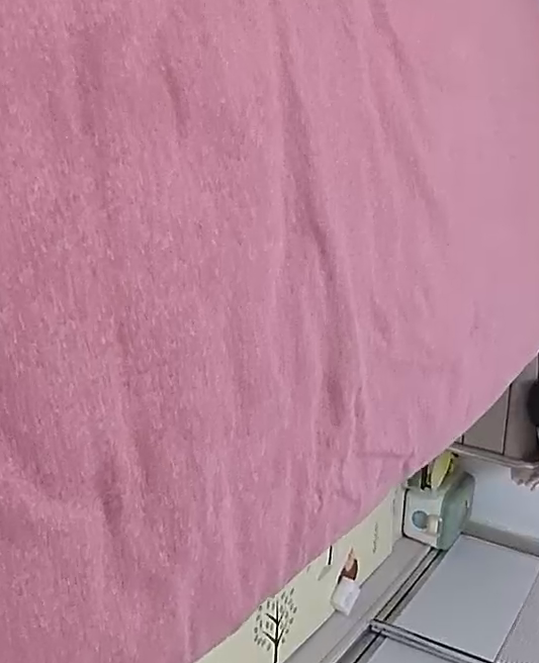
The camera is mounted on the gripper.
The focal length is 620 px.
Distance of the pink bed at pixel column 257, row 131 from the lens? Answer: The pink bed at pixel column 257, row 131 sits about 310 mm away.
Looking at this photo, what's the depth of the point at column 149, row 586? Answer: Depth: 272 mm.
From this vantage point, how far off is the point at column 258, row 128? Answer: Estimated at 310 mm.
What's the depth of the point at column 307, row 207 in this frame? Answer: 353 mm.
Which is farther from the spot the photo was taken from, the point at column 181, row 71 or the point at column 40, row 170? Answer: The more distant is the point at column 181, row 71.
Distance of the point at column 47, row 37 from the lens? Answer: About 200 mm from the camera.
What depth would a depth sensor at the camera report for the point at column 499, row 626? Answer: Depth: 1604 mm.
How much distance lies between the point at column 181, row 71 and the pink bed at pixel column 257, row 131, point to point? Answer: Looks like 59 mm.
